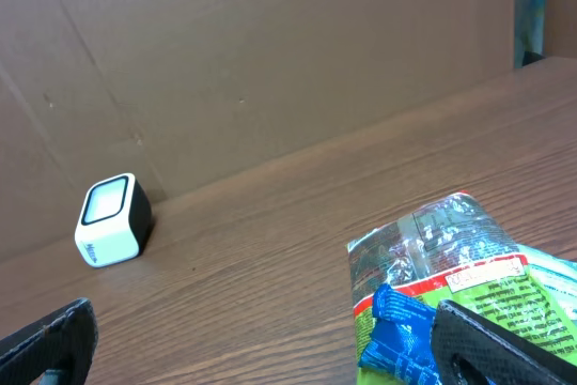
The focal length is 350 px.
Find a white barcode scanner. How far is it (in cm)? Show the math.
Location: (113, 228)
Edges: (75, 233), (151, 208)
Apparent span = √((151 − 75)² + (233 − 208)²) = 80 px
Actual span ≈ 11.6 cm
Depth = focal length × actual span / apparent span = 350 × 11.6 / 80 = 50.8 cm
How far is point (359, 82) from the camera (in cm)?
58.7
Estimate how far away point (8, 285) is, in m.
0.576
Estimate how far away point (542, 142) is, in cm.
40.4
